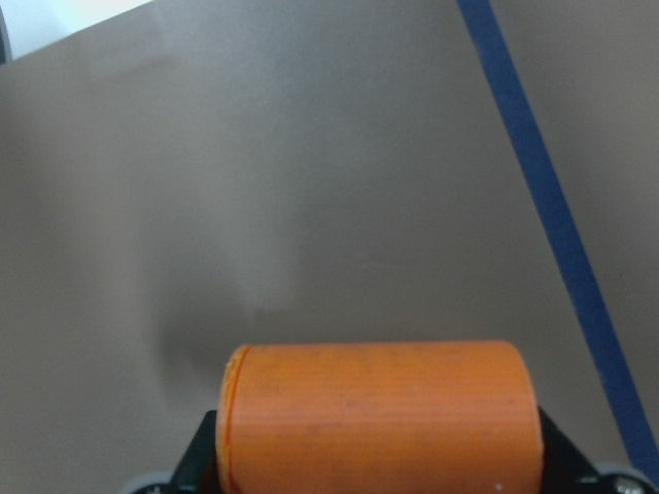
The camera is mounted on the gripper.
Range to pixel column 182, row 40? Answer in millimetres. 168
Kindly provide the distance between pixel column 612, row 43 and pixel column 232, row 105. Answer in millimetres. 129
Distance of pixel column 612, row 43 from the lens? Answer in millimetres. 158
